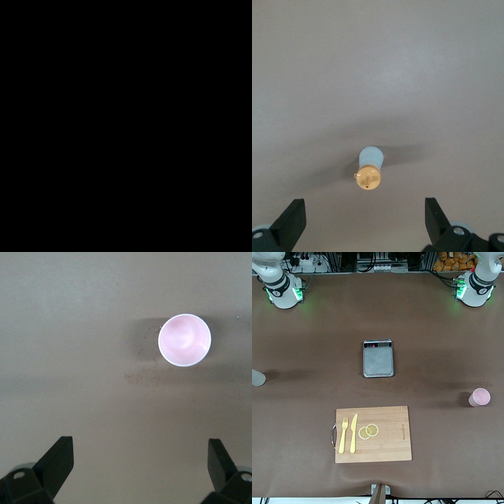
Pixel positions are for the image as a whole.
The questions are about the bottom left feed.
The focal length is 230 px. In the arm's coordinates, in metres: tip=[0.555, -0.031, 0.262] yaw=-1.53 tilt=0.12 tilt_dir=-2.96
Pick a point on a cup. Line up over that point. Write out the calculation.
Cup: at (184, 340)
Going straight down, the gripper lands at: (147, 367)
Offset right in the picture ≈ 0.064 m
Offset up in the picture ≈ 0.053 m
Picture right, in the arm's axes = (cos(yaw), sin(yaw)) = (cos(-1.53), sin(-1.53)) = (0.041, -0.999)
Picture up, in the arm's axes = (-sin(yaw), cos(yaw)) = (0.999, 0.041)
Move = offset right * picture right + offset up * picture up = 0.064 * (0.041, -0.999) + 0.053 * (0.999, 0.041) = (0.056, -0.062) m
Target = tip + move = (0.555, -0.031) + (0.056, -0.062) = (0.611, -0.093) m
Distance to move = sqrt(0.056^2 + (-0.062)^2) = 0.084 m
Lined up already (within 0.02 m)? 0.084 >= 0.02, so no
